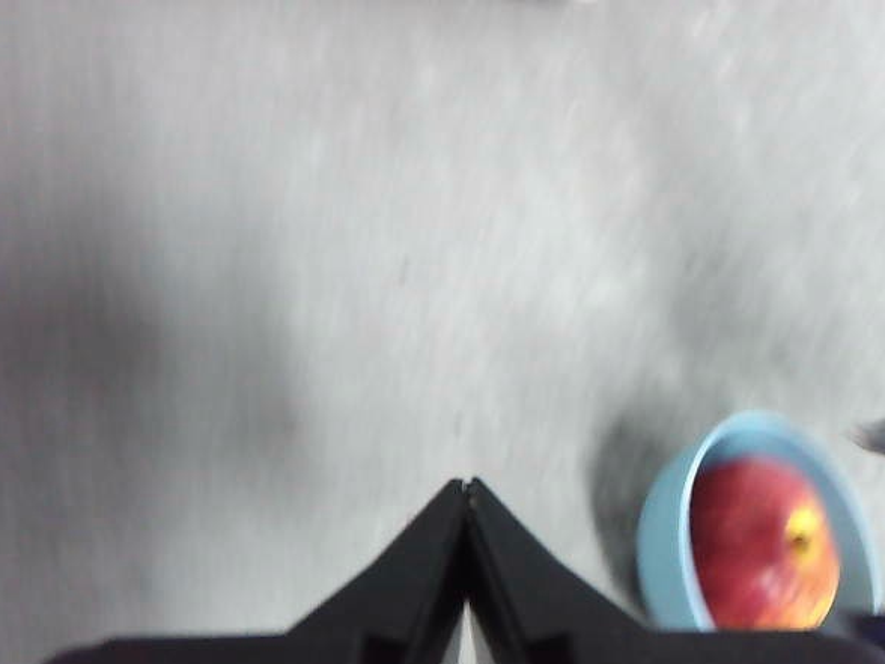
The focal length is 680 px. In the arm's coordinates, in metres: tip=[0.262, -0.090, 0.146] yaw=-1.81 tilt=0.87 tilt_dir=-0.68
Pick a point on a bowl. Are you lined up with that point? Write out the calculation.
Bowl: at (667, 527)
Going straight down, the gripper lands at: (291, 572)
Gap right in the picture ≈ 0.141 m
Gap up in the picture ≈ 0.020 m
Picture right, in the arm's axes = (cos(yaw), sin(yaw)) = (cos(-1.81), sin(-1.81)) = (-0.237, -0.972)
Picture up, in the arm's axes = (-sin(yaw), cos(yaw)) = (0.972, -0.237)
Move = gap right × picture right + gap up × picture up = 0.141 × (-0.237, -0.972) + 0.020 × (0.972, -0.237) = (-0.014, -0.142) m
Goal = tip + move = (0.262, -0.090) + (-0.014, -0.142) = (0.248, -0.232) m
Distance to move = √((-0.014)² + (-0.142)²) = 0.143 m
Lined up (within 0.02 m)? 0.143 ≥ 0.02, so no
